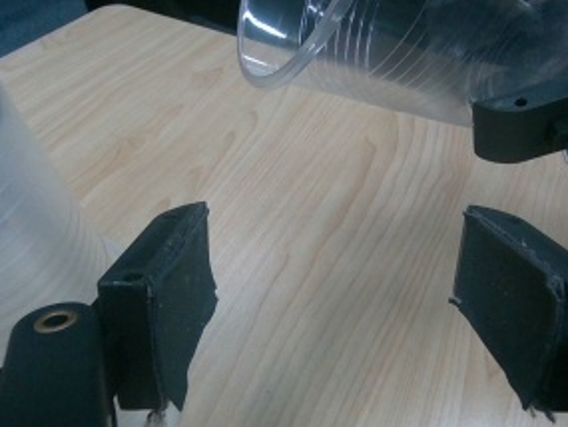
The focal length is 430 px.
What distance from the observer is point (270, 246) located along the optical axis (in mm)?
273

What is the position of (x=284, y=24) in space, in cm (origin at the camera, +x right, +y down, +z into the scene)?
(0.0, -5.2, 11.9)

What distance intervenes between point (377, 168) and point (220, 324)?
0.547 ft

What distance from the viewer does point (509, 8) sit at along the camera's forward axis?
10.6 centimetres

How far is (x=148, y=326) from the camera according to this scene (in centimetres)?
7.1

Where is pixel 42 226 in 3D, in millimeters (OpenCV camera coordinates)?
(-57, 3, 103)

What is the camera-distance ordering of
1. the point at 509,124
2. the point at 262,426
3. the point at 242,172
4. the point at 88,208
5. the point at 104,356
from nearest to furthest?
the point at 104,356 < the point at 509,124 < the point at 262,426 < the point at 88,208 < the point at 242,172

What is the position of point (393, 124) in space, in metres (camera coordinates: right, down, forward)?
(0.092, -0.074, 0.363)

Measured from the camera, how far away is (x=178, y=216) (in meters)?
0.097

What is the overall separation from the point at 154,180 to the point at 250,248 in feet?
0.304

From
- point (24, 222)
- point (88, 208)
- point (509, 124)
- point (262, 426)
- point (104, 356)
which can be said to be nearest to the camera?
point (104, 356)

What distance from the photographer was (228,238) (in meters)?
0.277

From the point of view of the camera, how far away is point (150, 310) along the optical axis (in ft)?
0.232

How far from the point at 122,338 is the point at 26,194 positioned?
4.7 centimetres

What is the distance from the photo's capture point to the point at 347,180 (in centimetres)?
31.5

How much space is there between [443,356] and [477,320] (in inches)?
5.82

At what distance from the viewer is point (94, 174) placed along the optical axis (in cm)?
31.3

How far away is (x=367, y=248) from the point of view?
10.76 inches

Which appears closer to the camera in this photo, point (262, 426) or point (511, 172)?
point (262, 426)

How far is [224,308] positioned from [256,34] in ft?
0.530

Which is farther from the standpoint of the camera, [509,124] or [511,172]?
[511,172]

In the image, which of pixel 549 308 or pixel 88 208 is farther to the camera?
pixel 88 208

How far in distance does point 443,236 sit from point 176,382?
0.779ft
